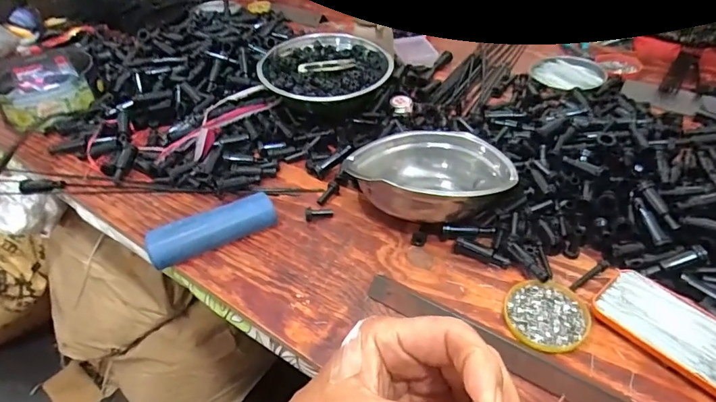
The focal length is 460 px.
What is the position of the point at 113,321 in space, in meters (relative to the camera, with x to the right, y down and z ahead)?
(-0.500, 0.247, 0.937)

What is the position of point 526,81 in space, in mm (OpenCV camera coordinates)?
(322, -229, 872)

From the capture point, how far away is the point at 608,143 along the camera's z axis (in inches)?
24.16

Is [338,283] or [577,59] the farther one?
[577,59]

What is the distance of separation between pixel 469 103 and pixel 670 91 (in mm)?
344

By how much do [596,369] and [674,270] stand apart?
0.498 ft

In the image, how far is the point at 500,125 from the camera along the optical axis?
2.376 ft

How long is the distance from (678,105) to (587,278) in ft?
1.482

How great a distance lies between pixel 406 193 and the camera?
22.72 inches

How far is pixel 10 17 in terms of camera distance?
1.154 metres

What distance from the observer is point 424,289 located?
20.98 inches

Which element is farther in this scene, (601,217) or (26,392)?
(26,392)

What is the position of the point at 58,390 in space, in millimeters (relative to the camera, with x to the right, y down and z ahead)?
(-815, 517, 1244)

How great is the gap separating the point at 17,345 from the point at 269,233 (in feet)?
4.201

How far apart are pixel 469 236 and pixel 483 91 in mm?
382

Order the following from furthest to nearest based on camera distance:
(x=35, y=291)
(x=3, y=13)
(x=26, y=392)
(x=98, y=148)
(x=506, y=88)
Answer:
(x=26, y=392) > (x=3, y=13) > (x=35, y=291) > (x=506, y=88) > (x=98, y=148)

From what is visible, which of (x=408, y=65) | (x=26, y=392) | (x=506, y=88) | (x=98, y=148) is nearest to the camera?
(x=98, y=148)

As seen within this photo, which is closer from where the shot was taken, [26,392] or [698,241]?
[698,241]

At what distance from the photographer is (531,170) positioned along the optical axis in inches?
24.24

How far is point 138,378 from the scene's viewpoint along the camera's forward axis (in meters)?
1.050

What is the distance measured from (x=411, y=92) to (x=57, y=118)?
64.5 cm

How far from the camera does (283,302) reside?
1.724ft

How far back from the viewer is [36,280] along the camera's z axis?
1036 millimetres
